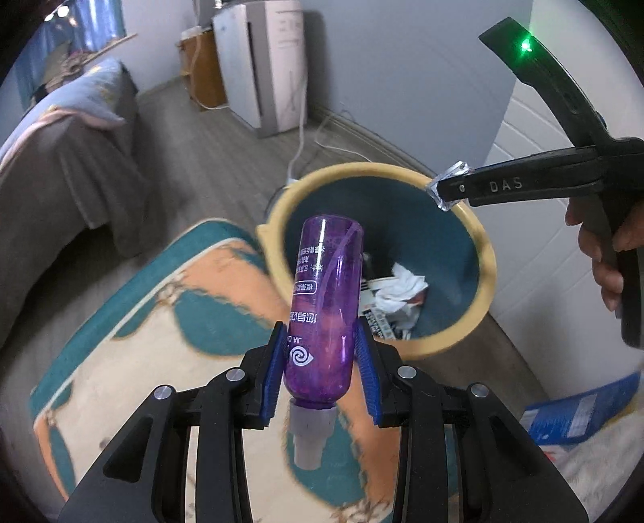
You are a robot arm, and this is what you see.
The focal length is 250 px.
sensor-to-trash bin at (481,241) distance: 252mm
camera range to the white appliance at (266,60): 612mm
depth order point (276,92) vs the purple plastic bottle at (324,306) - farther: point (276,92)
nearer the camera, point (499,166) or point (177,275): point (499,166)
point (504,380) depth from viewpoint: 387mm
nearer of point (410,140) and point (458,325): point (458,325)
distance between the white appliance at (266,60) and the purple plastic bottle at (324,306): 896mm
